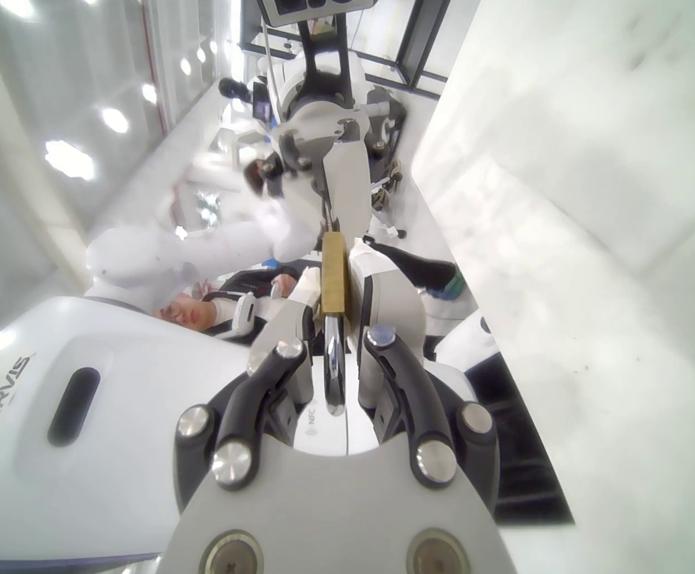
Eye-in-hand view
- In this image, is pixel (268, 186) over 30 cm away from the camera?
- No.
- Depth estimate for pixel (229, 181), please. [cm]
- 432.0 cm.
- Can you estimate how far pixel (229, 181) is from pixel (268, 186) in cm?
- 483.1 cm.
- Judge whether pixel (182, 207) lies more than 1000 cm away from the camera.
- No.
